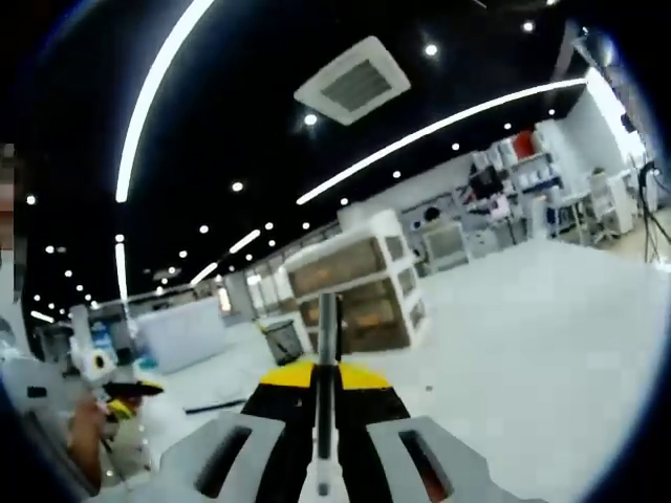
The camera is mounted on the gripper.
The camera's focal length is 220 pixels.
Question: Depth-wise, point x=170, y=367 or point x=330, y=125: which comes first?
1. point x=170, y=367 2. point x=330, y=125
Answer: 1

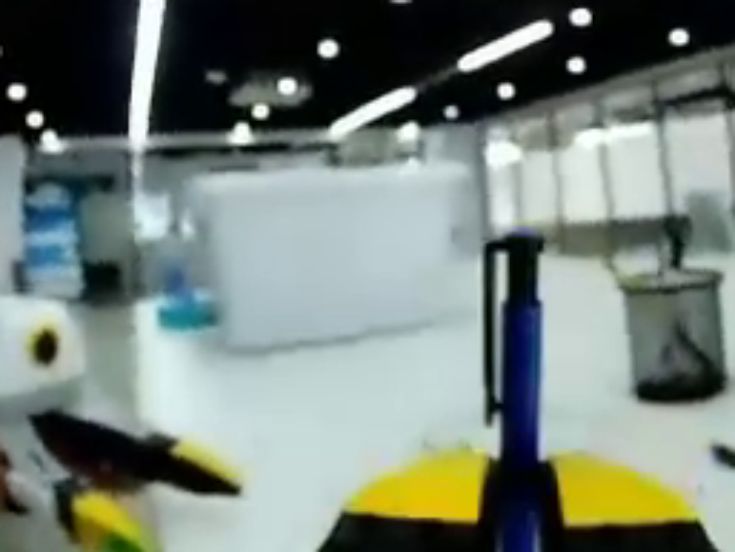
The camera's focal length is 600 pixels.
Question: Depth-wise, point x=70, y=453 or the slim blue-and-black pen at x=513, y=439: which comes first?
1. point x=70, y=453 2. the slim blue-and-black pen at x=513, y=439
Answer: 2

